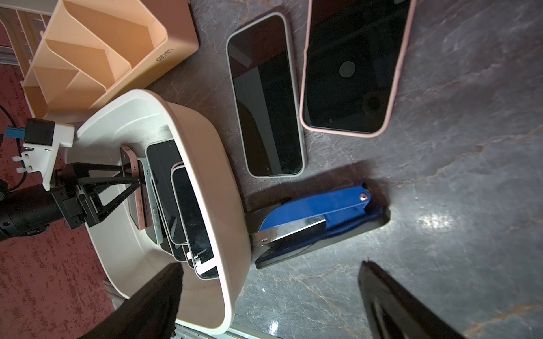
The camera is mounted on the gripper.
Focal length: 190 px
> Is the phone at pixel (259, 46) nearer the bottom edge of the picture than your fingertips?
No
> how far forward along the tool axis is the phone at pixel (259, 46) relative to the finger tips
163 mm
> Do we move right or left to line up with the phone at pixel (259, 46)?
Left
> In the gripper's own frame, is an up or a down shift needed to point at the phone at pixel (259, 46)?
Up
